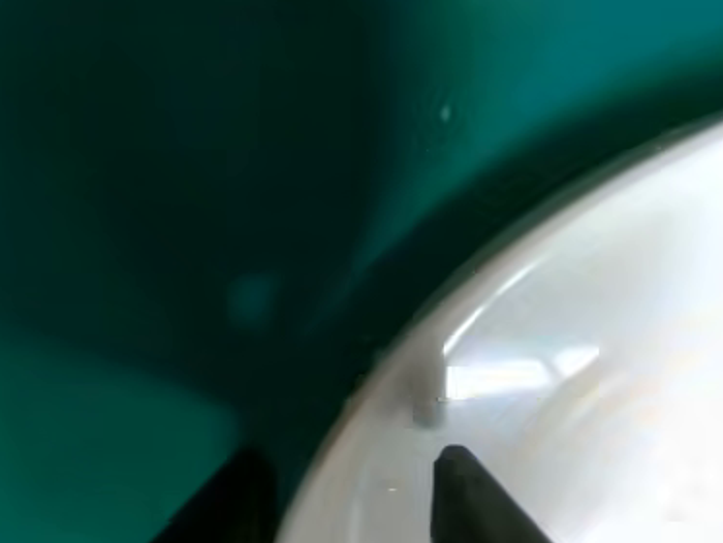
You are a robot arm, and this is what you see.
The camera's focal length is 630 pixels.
**need distance the surface at (x=468, y=84) to the surface at (x=448, y=88)**
0.3 cm

**Let me know the depth of the surface at (x=468, y=84).
[A] 3.6 cm
[B] 5.5 cm
[C] 8.5 cm
[D] 2.3 cm**
[C] 8.5 cm

**I need the actual distance from the surface at (x=62, y=45) to the surface at (x=553, y=76), not the on-screen one.
[A] 6.6 cm
[B] 12.1 cm**
[A] 6.6 cm

**Depth reading at the surface at (x=553, y=76)?
[A] 8.6 cm
[B] 4.4 cm
[C] 33.1 cm
[D] 16.9 cm**
[A] 8.6 cm

**I want to know how far the surface at (x=502, y=532) is from the camera.
[A] 3.5 cm
[B] 6.8 cm
[C] 1.0 cm
[D] 1.8 cm**
[B] 6.8 cm

**Can you tell how far the surface at (x=62, y=45) is from the camera?
[A] 2.2 cm
[B] 4.2 cm
[C] 8.1 cm**
[C] 8.1 cm

